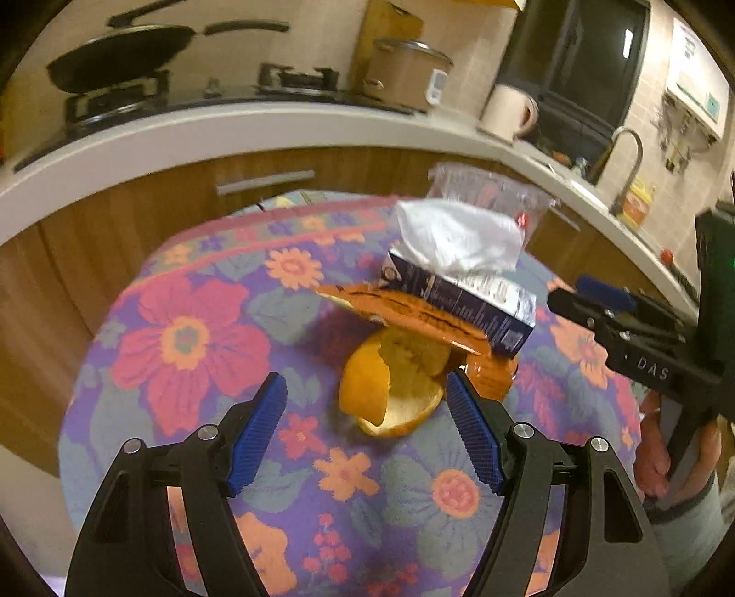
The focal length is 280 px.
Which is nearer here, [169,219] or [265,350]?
[265,350]

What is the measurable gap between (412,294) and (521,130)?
103.6 cm

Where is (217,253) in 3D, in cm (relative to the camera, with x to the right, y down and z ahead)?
(-14.4, -4.8, 24.2)

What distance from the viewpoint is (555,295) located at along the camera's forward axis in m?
0.161

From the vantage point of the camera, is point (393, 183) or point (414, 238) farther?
point (393, 183)

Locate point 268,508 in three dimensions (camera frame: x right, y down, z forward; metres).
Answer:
(-0.054, 0.112, 0.118)

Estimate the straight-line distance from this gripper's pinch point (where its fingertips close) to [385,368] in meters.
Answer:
0.020

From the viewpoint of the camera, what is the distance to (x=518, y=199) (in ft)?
0.667

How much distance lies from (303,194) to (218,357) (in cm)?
25.5

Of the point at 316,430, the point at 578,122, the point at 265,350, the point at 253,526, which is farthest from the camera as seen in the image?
the point at 578,122

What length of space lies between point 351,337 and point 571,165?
1.447 meters

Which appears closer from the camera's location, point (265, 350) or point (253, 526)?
point (253, 526)

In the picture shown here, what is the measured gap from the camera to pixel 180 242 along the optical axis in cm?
24.1

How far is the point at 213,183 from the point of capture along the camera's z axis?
10.92 inches

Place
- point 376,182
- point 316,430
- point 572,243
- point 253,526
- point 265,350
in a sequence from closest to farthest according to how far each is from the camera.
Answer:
1. point 253,526
2. point 316,430
3. point 265,350
4. point 376,182
5. point 572,243

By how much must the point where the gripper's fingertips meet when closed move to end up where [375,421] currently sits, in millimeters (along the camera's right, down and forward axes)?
(5, 28, 11)

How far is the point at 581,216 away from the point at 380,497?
2.885 feet

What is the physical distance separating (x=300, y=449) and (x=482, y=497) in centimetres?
12.3

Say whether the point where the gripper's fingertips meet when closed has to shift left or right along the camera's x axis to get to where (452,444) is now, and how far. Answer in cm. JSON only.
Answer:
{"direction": "right", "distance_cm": 5.8}

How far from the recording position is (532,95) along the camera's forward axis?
96.3 cm

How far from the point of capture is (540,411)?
0.651 ft

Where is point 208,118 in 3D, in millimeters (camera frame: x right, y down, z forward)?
(-165, -192, 212)

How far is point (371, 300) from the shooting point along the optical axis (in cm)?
17.0

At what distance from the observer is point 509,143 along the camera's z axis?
2.849 feet

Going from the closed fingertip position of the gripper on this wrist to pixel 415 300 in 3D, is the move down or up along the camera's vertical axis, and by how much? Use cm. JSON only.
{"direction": "up", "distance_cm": 3.7}

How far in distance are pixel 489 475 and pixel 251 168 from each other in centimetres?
36.8

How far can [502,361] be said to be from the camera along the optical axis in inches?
8.24
